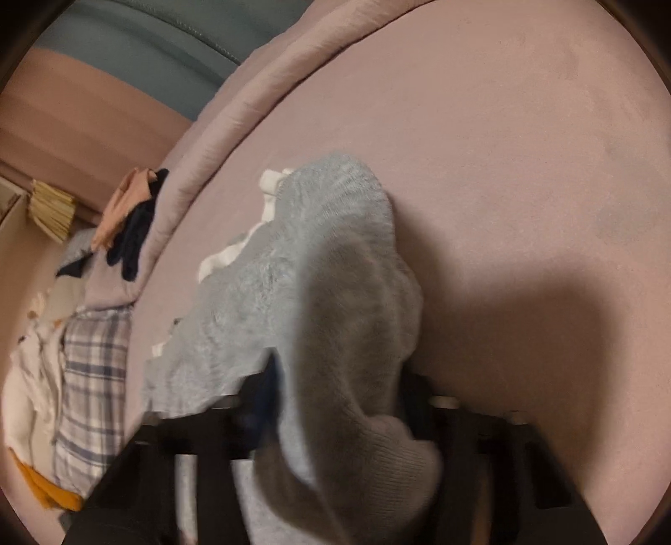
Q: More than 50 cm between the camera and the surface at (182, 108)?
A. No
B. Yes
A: B
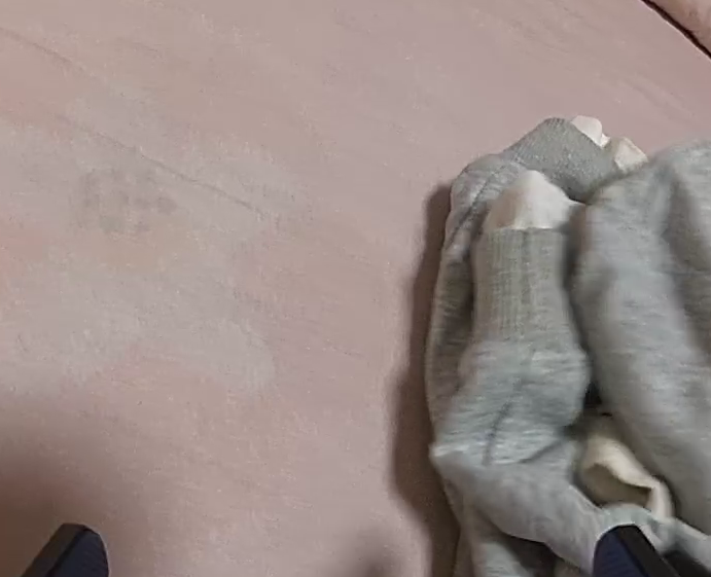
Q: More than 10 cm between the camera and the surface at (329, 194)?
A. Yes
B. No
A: A
